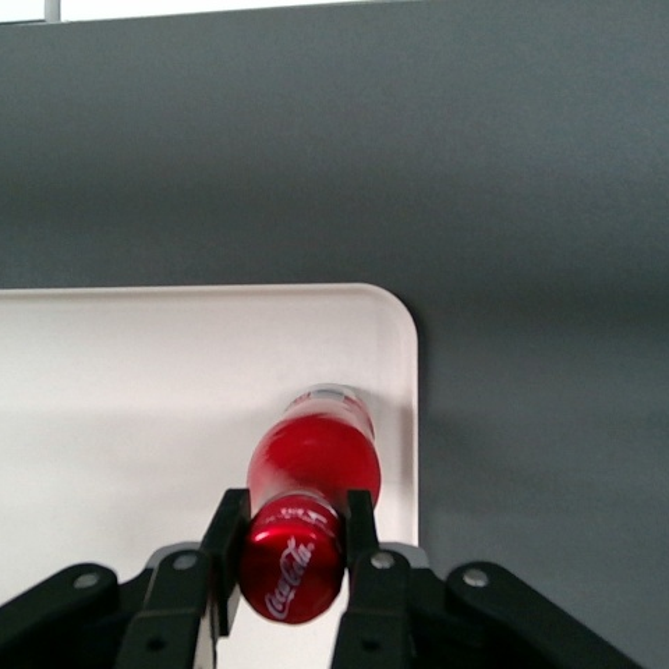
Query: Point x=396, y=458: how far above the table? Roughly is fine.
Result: 0.00m
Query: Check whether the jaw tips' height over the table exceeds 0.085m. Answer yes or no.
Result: yes
